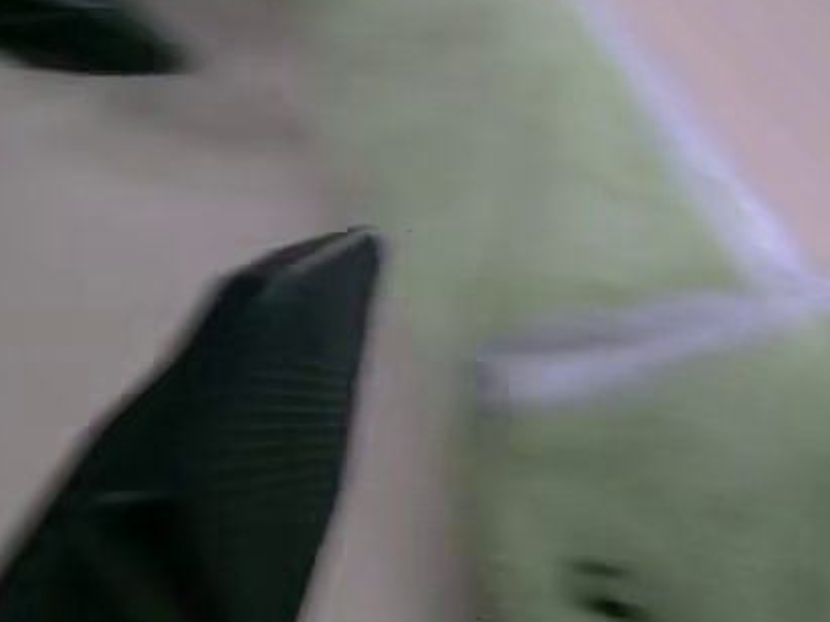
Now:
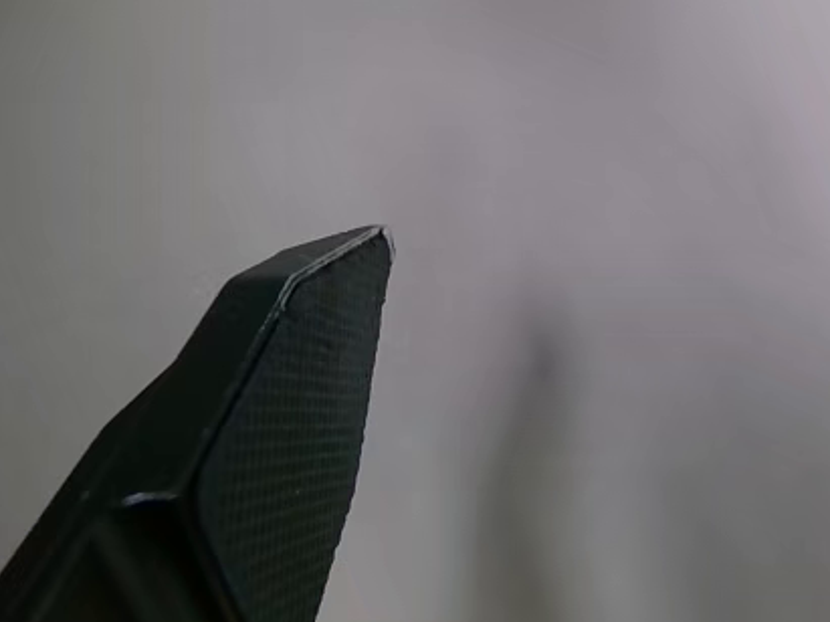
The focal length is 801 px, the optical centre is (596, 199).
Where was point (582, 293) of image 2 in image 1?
hidden
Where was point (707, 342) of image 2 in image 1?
hidden
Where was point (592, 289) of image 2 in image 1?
hidden
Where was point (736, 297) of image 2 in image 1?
[393, 302]
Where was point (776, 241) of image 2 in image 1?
[439, 246]
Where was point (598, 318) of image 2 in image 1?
hidden
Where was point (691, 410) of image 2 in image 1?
hidden
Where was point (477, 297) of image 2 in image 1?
[119, 328]
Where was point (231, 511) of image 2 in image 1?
on the gripper
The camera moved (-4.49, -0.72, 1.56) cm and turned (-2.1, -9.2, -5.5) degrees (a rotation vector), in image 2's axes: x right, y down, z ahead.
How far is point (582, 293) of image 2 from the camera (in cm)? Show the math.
In image 1: hidden, so can't triangulate
Depth by eye ≈ 15.4 cm
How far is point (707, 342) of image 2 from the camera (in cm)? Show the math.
In image 1: hidden, so can't triangulate
Depth by eye ≈ 15.2 cm
